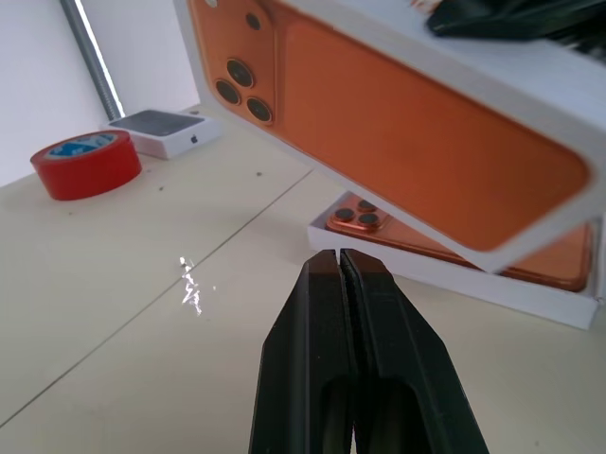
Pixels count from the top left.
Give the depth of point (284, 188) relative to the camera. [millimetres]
The camera is 371 mm from point (284, 188).
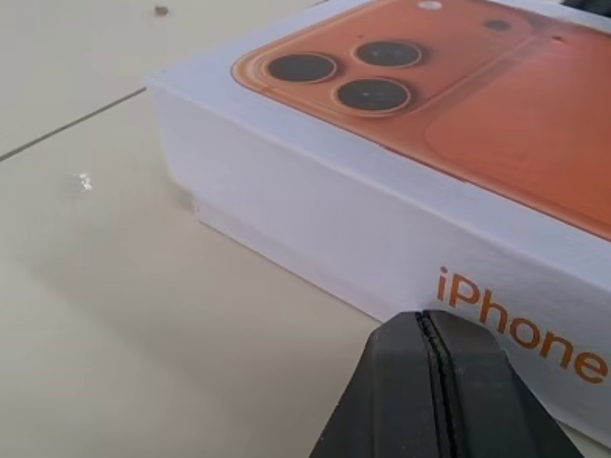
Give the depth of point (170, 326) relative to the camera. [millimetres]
The camera is 131 mm from point (170, 326).
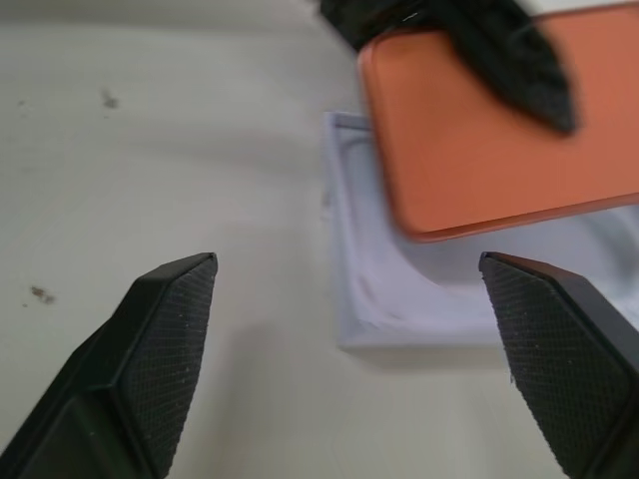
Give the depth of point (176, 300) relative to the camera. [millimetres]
The camera is 74 mm from point (176, 300).
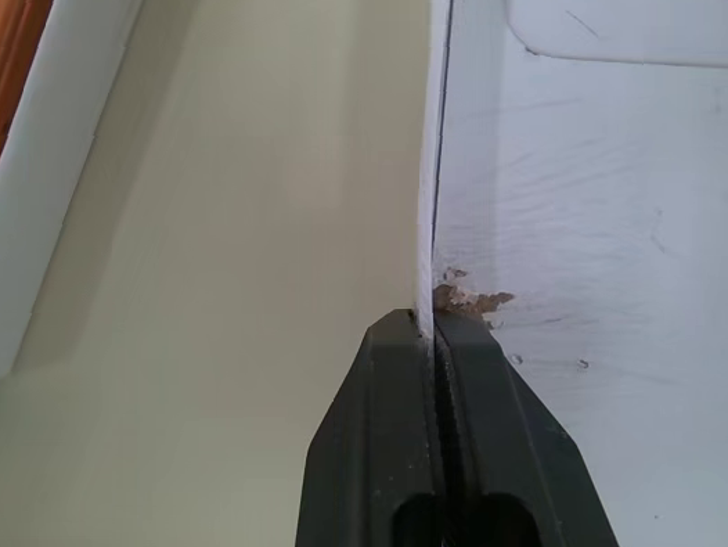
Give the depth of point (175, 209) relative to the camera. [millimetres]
The camera is 115 mm from point (175, 209).
